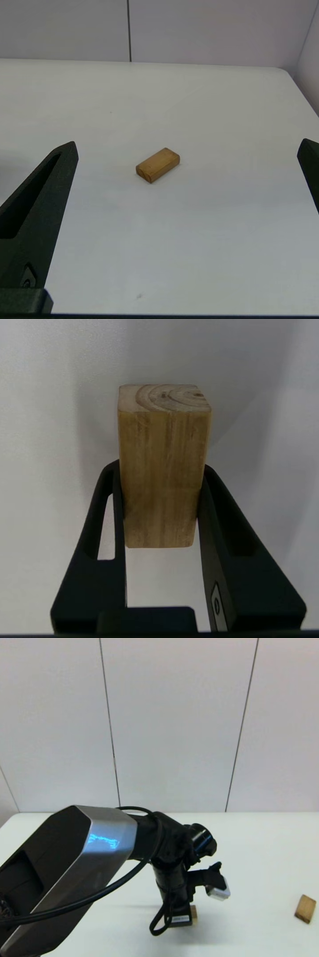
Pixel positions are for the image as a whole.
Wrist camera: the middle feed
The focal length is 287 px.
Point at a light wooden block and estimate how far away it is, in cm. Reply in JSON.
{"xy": [161, 465], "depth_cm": 9.5}
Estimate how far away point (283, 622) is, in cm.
6.3
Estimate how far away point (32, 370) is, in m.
0.11
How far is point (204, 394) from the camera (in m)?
0.12
